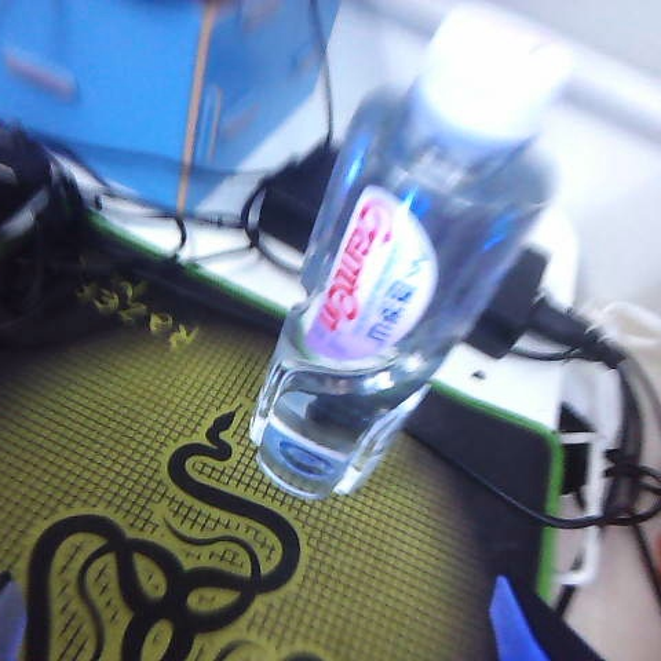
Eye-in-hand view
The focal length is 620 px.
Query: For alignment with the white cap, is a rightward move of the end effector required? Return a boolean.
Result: True
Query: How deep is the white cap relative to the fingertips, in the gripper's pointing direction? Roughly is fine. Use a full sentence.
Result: To be level with the white cap, the gripper must still advance 91mm.
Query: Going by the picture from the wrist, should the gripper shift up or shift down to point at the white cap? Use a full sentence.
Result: In the gripper's camera frame, the direction toward the white cap is up.
